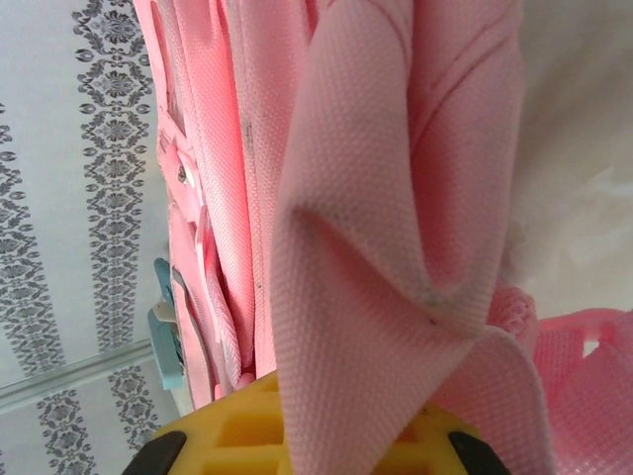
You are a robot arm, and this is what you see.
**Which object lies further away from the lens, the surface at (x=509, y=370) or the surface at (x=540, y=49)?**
The surface at (x=540, y=49).

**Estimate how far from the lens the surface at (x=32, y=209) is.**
18.2 inches.

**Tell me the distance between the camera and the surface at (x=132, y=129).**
17.6 inches.

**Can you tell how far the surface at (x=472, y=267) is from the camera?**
2.5 inches.

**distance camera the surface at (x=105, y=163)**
18.4 inches.

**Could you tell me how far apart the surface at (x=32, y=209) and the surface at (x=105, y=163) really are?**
4.1 inches.

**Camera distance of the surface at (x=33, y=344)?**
27.2 inches.

